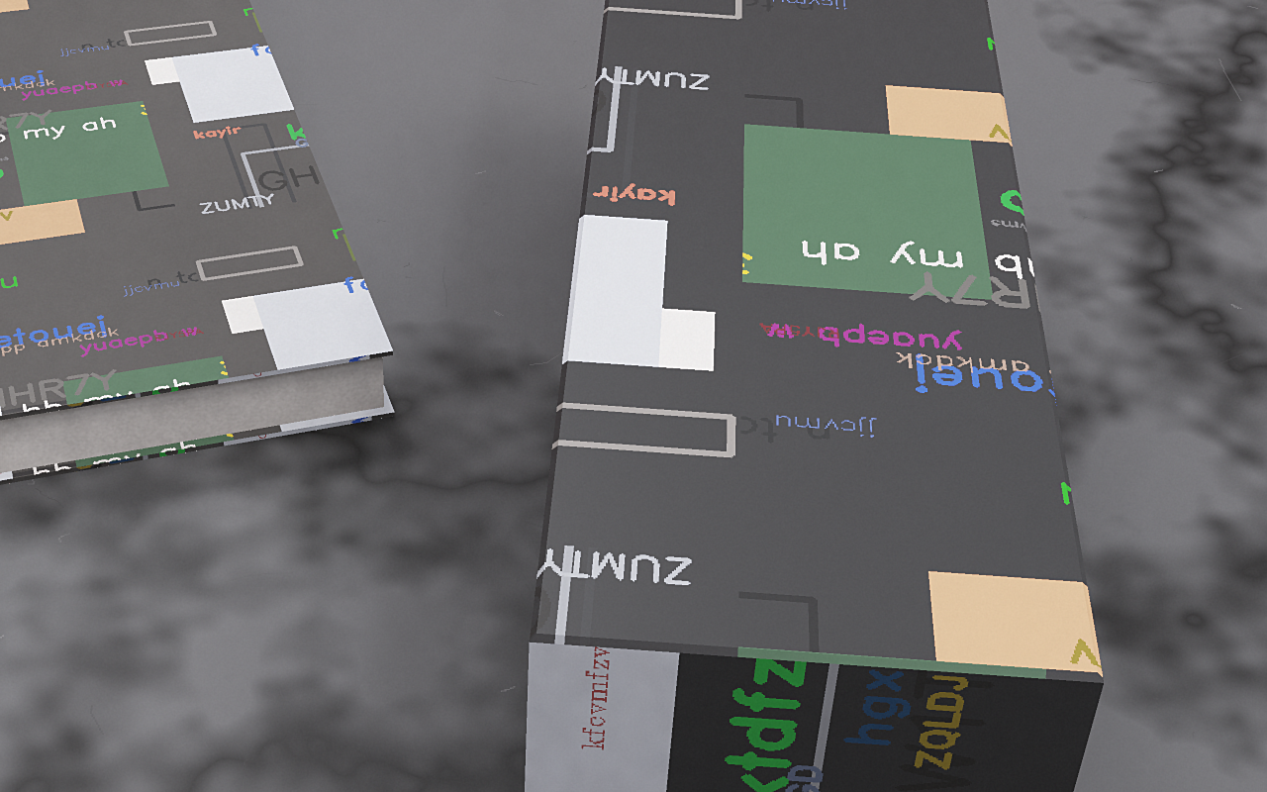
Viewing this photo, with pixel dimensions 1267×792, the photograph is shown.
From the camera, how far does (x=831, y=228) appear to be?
1.072 ft

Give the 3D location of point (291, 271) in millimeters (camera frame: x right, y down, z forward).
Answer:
(-66, -24, 406)

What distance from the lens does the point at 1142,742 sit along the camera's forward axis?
345 mm

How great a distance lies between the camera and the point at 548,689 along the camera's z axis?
0.26 m

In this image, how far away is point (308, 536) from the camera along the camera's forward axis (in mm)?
372

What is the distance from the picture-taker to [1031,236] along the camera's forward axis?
0.46m

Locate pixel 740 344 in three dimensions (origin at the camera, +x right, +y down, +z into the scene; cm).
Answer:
(1.5, -0.7, 30.3)

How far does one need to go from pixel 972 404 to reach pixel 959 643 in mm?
47

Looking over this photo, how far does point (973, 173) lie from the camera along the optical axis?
13.42 inches

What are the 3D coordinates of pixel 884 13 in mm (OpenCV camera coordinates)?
(45, -69, 381)

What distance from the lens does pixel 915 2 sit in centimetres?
38.4

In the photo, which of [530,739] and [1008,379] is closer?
[530,739]

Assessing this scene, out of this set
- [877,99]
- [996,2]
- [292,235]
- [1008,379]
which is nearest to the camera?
[1008,379]

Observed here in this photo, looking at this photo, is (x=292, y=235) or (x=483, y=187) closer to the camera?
(x=292, y=235)

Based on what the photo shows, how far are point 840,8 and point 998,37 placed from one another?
0.503 ft

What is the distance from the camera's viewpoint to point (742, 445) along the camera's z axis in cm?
28.6

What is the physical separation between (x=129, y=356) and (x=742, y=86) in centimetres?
12.1

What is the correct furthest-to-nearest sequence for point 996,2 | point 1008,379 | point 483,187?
point 996,2, point 483,187, point 1008,379

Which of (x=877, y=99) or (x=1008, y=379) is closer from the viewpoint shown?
(x=1008, y=379)

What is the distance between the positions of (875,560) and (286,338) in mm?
157

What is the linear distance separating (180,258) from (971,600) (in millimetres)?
200

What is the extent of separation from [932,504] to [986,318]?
0.04m

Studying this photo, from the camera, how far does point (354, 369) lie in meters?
0.39
